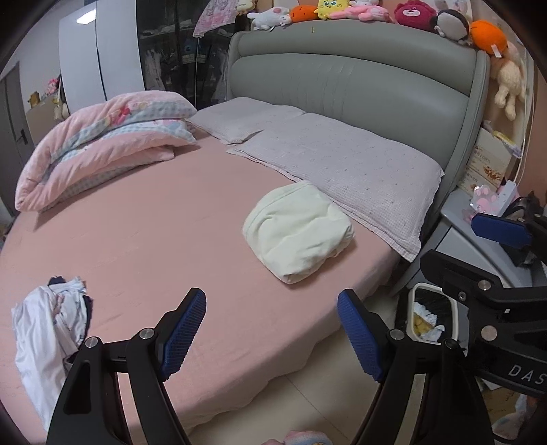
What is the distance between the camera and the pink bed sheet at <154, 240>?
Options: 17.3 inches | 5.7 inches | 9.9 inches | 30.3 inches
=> 17.3 inches
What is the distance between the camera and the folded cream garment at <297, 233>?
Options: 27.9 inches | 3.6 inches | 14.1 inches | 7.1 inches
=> 14.1 inches
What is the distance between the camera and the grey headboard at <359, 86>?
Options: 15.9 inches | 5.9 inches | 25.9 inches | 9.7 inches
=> 25.9 inches
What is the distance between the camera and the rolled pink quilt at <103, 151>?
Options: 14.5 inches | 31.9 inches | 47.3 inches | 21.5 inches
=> 21.5 inches
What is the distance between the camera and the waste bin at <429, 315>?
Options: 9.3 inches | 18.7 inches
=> 18.7 inches
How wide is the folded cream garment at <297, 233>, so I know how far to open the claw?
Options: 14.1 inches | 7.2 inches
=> 7.2 inches
